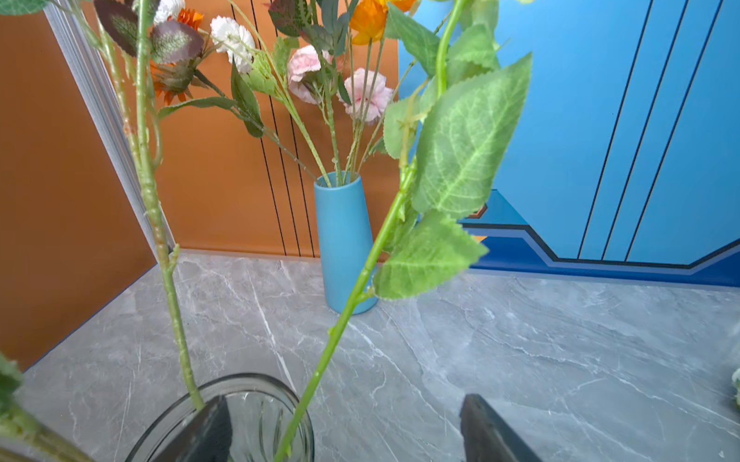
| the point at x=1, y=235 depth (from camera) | 471 millimeters |
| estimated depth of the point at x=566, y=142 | 522 millimeters |
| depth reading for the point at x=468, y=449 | 93 millimeters |
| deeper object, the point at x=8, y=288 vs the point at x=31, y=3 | The point at x=8, y=288 |
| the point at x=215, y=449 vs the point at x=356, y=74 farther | The point at x=356, y=74 |
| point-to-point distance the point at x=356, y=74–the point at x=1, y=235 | 638 millimeters |
